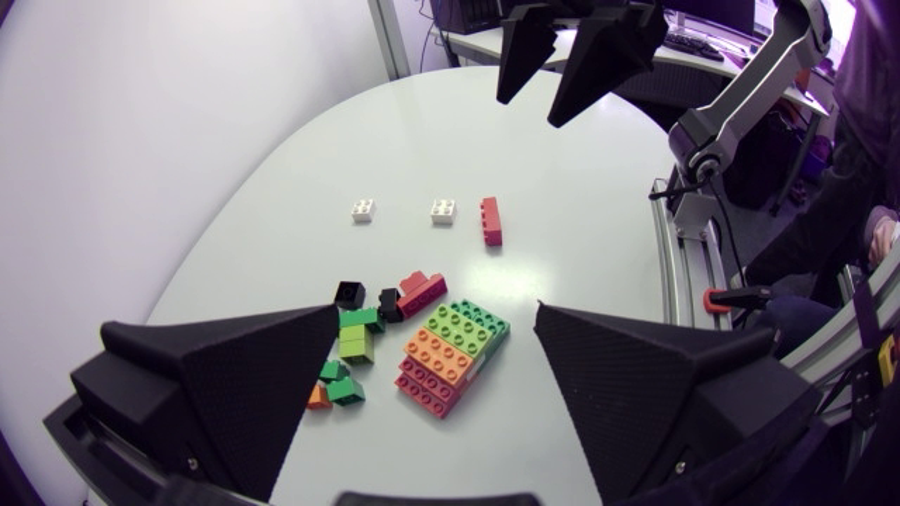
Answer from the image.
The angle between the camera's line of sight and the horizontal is 52 degrees.
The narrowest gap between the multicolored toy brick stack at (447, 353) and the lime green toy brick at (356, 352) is 1.7 in.
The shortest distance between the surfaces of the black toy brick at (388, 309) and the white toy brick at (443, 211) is 5.2 in.
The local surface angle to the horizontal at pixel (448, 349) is 2 degrees.
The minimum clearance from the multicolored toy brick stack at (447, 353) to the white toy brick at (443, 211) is 6.0 in.
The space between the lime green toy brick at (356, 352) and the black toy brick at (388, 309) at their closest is 1.1 in.
